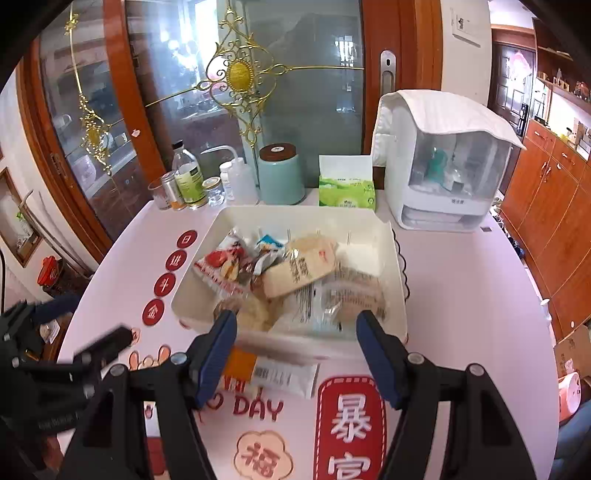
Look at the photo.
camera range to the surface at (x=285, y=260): 0.35 metres.
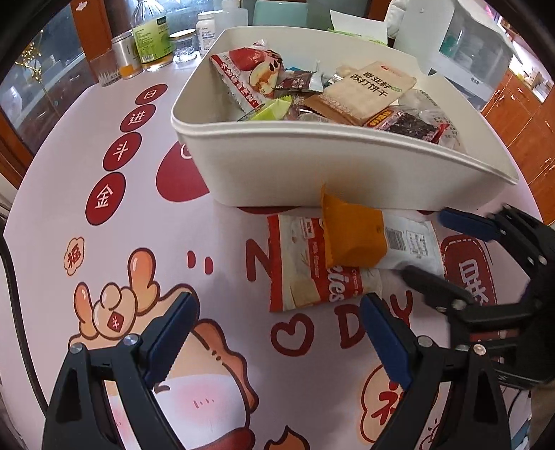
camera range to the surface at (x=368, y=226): 0.13 metres.
